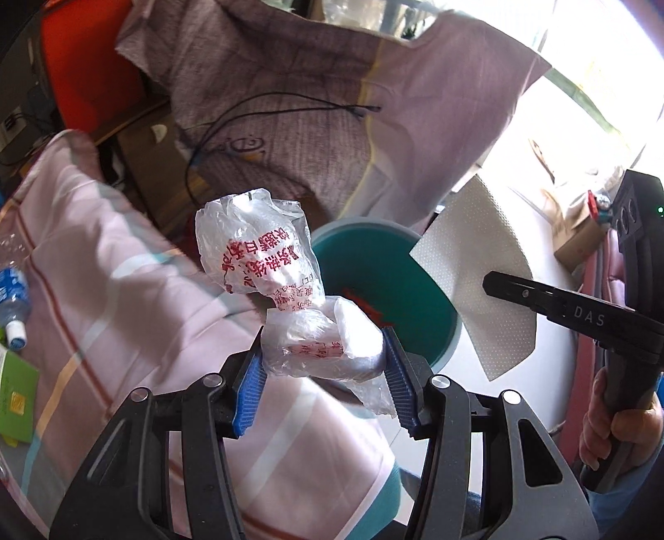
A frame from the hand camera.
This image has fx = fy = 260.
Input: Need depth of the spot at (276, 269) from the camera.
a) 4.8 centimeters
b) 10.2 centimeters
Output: b
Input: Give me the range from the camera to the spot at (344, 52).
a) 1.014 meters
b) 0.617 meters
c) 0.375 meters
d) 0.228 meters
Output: c
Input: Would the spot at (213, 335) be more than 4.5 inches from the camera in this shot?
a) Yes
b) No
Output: a
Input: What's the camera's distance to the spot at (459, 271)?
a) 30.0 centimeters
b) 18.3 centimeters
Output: b
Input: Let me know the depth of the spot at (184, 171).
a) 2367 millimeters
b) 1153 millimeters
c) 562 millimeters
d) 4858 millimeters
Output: c
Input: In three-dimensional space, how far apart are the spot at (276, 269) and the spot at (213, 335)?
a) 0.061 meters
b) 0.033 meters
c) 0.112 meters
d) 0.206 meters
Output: c
